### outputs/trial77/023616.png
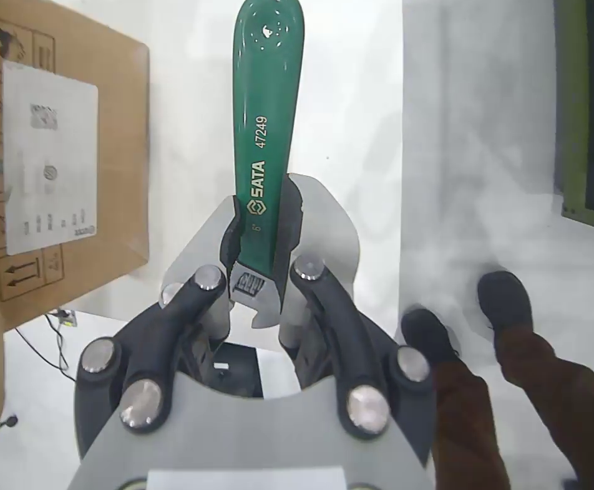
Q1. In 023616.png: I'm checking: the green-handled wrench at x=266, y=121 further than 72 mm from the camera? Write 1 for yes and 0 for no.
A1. 1

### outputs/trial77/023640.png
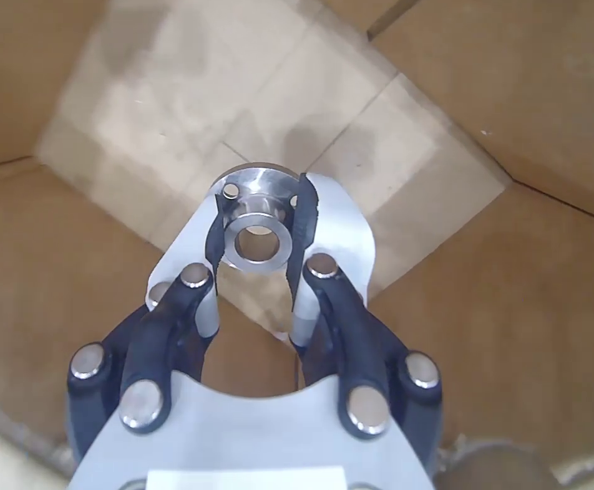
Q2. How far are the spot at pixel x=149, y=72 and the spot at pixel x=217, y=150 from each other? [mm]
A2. About 71 mm apart.

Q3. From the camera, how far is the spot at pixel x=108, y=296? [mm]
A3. Maybe 187 mm.

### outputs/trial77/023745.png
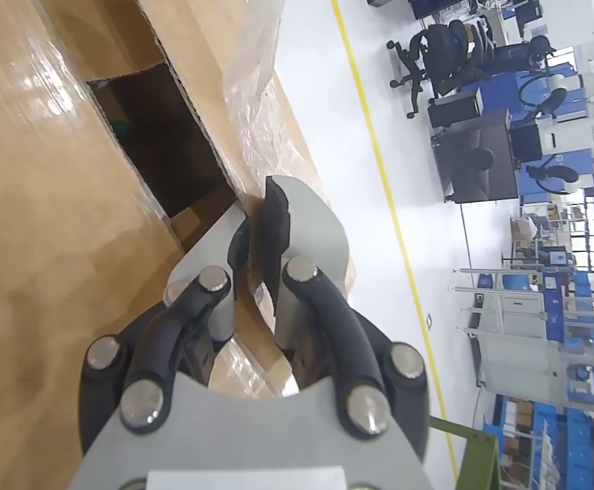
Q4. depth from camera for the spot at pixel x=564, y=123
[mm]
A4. It's 2845 mm away.

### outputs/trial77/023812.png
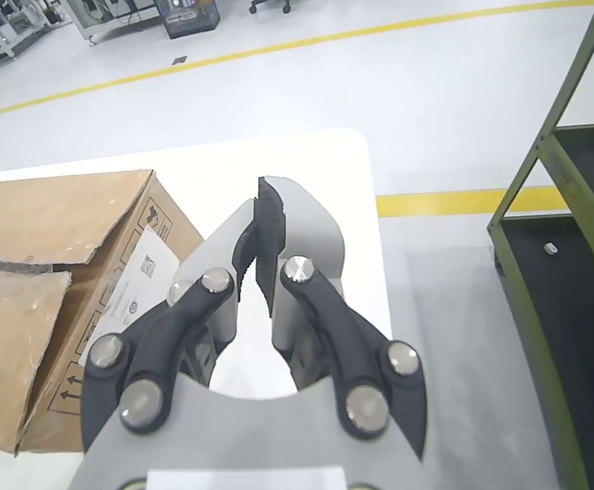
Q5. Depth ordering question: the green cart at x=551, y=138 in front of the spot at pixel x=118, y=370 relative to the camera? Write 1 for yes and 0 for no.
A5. 0

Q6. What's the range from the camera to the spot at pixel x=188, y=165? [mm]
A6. Roughly 526 mm.

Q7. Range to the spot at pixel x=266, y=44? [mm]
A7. Approximately 2003 mm.

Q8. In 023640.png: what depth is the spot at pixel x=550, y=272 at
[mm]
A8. Close to 153 mm.

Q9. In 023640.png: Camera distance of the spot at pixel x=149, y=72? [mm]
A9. It's about 180 mm away.

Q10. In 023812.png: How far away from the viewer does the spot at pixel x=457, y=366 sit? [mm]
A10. That's 868 mm.

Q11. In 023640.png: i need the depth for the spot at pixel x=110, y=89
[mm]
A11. Its depth is about 185 mm.

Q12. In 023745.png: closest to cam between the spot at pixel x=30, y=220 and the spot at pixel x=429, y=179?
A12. The closer one is the spot at pixel x=30, y=220.

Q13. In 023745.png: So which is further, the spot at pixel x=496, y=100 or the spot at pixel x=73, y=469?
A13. The spot at pixel x=496, y=100 is the more distant one.

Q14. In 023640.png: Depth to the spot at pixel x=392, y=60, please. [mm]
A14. The camera is 175 mm from the spot at pixel x=392, y=60.

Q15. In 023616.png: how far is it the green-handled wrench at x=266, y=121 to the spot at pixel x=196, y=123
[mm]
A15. I'd say 202 mm.

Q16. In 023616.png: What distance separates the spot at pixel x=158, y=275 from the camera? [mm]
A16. The camera is 333 mm from the spot at pixel x=158, y=275.

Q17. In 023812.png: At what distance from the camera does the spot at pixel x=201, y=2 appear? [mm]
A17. I'd say 2182 mm.

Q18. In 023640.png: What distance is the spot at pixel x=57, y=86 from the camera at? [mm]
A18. Approximately 175 mm.

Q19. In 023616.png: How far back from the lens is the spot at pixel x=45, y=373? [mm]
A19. I'd say 1399 mm.

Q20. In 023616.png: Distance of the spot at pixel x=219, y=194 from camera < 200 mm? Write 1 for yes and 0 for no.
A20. 0

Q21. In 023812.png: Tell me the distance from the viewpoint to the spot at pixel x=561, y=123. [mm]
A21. Close to 1224 mm.

